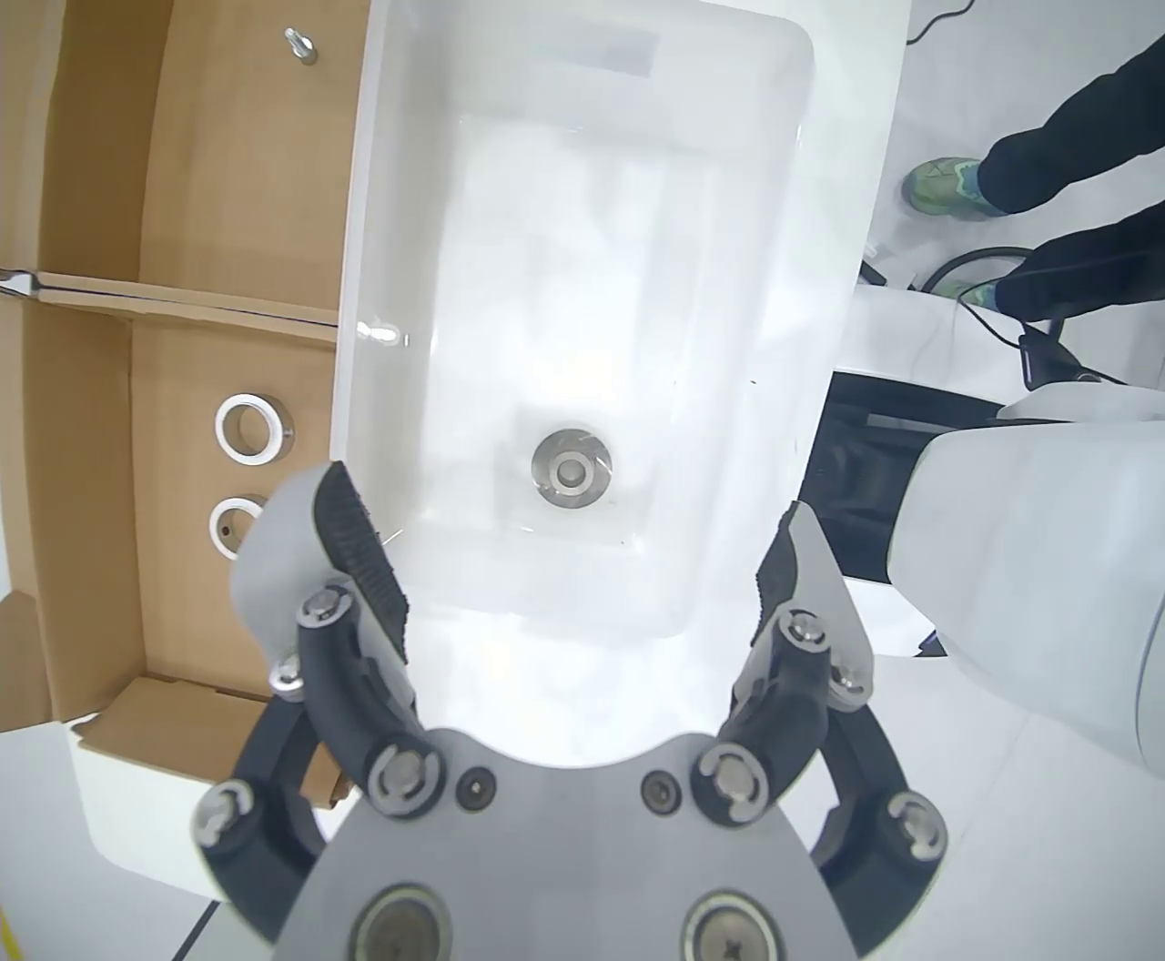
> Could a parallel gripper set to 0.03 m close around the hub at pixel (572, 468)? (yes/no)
No
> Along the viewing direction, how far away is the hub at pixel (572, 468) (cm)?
29.3 cm
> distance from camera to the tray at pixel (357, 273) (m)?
0.201 m
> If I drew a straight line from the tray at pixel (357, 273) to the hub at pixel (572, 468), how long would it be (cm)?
16.4 cm
